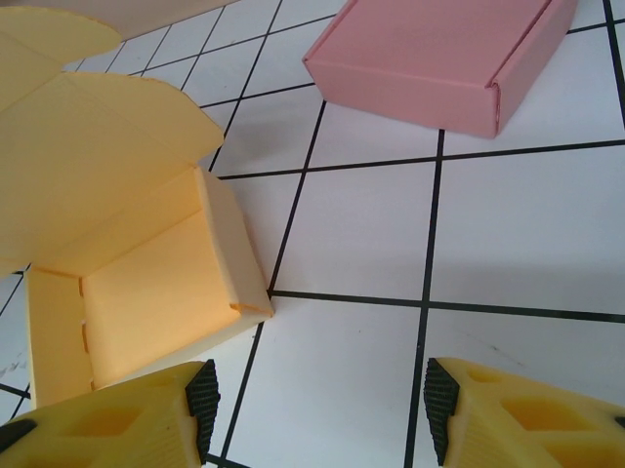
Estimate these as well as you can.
**Someone wants to drag the paper box located at <144, 277> to the pink box located at <454, 65>. Do they drag it right or left in the picture?**
right

**Looking at the picture, is the paper box located at <144, 277> down or up from the pink box located at <454, 65>? Just say which.**
down

